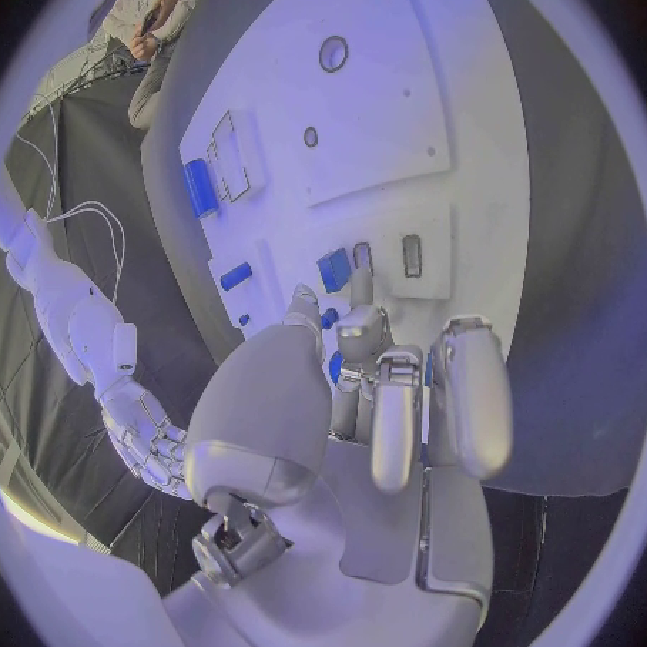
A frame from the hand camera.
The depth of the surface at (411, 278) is 128 mm.
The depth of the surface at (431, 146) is 83 mm.
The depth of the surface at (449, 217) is 96 mm.
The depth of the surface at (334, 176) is 125 mm.
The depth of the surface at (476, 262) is 101 mm.
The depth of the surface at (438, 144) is 80 mm.
